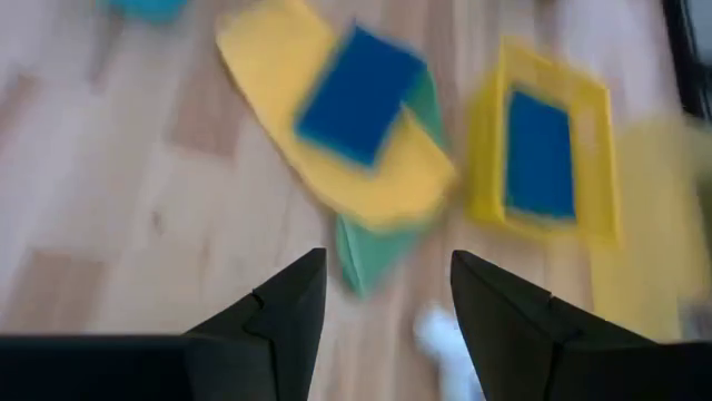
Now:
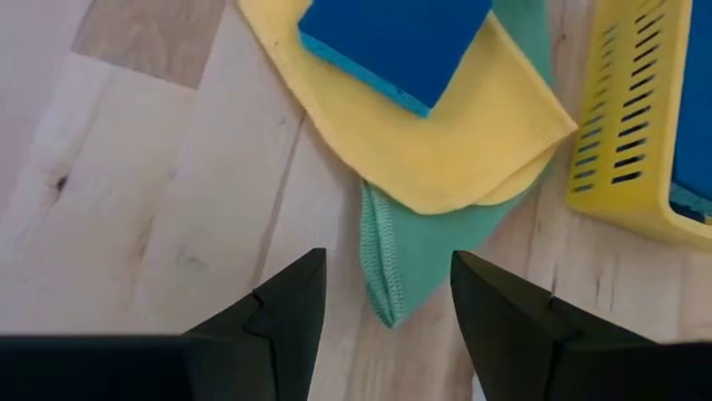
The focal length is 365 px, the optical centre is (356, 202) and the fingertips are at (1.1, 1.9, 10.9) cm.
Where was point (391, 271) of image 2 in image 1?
[357, 262]
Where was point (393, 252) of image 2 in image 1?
[357, 252]
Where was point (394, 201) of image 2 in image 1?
[355, 223]
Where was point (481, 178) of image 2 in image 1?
[407, 203]
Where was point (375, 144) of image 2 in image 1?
[341, 189]
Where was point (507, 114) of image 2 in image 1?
[419, 165]
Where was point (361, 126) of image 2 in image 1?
[331, 179]
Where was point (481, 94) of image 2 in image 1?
[402, 154]
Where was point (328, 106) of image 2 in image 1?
[311, 169]
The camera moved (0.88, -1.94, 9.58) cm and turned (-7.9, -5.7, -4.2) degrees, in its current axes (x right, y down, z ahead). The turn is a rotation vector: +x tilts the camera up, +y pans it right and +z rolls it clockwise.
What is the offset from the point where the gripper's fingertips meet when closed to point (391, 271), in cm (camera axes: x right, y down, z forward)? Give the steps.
Same point in image 1: (357, 262)
Lens distortion: small
Without the rotation = (357, 262) rotated by (7.9, 5.7, 4.2) degrees = (391, 213)
Shift in y = 213 - 271 = -58 px
Pixels from centre = 213 - 202 = 11 px
Depth = (focal length * move down - pixels from centre * move ahead) / shift = (365 * (-1.94) - 11 * 9.58) / (-58) = (-708.1 - 105.38) / (-58) = -813.48 / (-58) = 14.0 cm
Right of the camera = (x - centre x) * depth / focal length = (391 - 356) * 14.0 / 365 = 1.3 cm
Down from the camera = (y - centre y) * depth / focal length = (271 - 202) * 14.0 / 365 = 2.6 cm
From the fingertips = (right, down, depth) - fingertips = (1.3, 2.6, 14.0) - (1.1, 1.9, 10.9) = (0.2, 0.7, 3.1) cm
Between the fingers? no
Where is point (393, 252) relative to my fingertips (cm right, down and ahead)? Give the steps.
Same point in image 1: (357, 252)
Lens distortion: small
Without the rotation = (357, 252) rotated by (7.9, 5.7, 4.2) degrees = (391, 203)
Shift in y = 203 - 252 = -49 px
Pixels from centre = 203 - 202 = 1 px
Depth = (focal length * move down - pixels from centre * move ahead) / shift = (365 * (-1.94) - 1 * 9.58) / (-49) = (-708.1 - 9.58) / (-49) = -717.68 / (-49) = 14.6 cm
Right of the camera = (x - centre x) * depth / focal length = (393 - 356) * 14.6 / 365 = 1.5 cm
Down from the camera = (y - centre y) * depth / focal length = (252 - 202) * 14.6 / 365 = 2.0 cm
From the fingertips = (right, down, depth) - fingertips = (1.5, 2.0, 14.6) - (1.1, 1.9, 10.9) = (0.4, 0.1, 3.7) cm
Between the fingers? no
